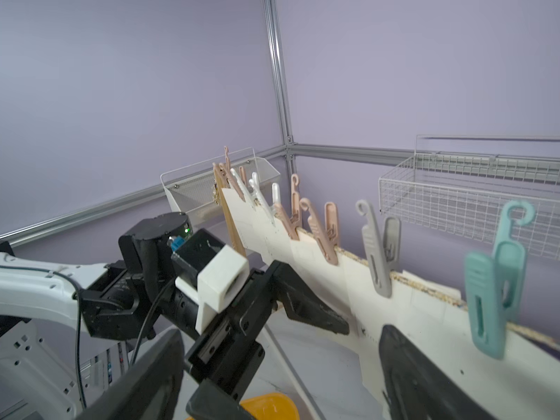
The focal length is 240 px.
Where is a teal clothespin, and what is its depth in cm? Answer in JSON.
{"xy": [493, 273], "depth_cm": 11.3}
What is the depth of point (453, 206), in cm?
53.5
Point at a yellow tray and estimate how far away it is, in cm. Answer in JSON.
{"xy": [273, 406], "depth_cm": 46.2}
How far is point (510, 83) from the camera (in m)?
0.407
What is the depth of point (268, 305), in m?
0.242
